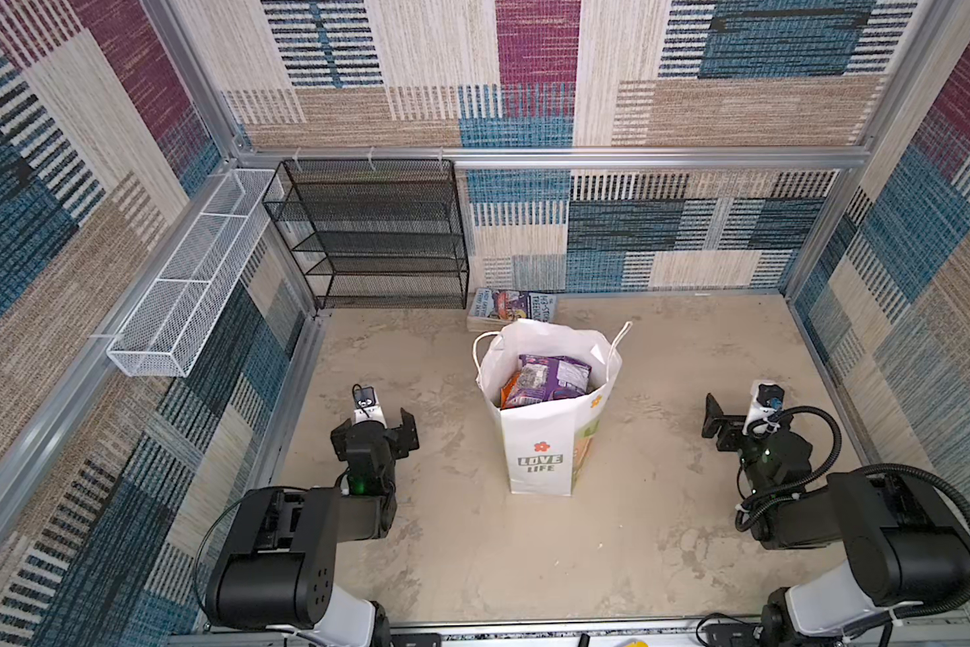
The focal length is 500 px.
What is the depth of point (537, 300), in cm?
120.7
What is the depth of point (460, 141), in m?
0.965
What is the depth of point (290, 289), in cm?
118.6
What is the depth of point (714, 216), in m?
1.131
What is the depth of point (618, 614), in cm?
79.2
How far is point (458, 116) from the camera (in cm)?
92.8
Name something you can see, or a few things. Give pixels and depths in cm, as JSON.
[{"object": "black wire shelf rack", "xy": [340, 216], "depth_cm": 108.1}, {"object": "white wire mesh basket", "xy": [161, 334], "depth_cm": 70.9}]
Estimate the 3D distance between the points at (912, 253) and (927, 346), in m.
0.165
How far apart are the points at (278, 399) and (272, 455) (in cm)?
15.1
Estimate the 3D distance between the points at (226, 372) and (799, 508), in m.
0.966
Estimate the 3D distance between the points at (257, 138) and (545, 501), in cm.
86.2
